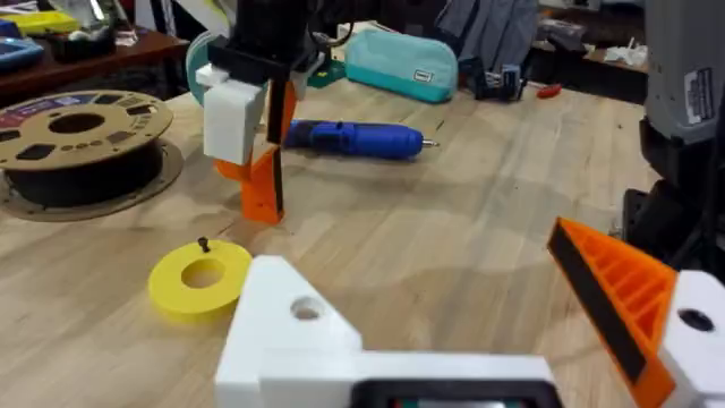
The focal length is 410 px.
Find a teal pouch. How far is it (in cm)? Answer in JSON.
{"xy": [406, 64], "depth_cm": 75.8}
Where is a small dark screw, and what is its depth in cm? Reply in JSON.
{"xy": [202, 239], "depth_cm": 37.9}
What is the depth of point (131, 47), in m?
1.238
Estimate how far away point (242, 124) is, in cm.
32.0
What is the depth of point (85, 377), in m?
0.294
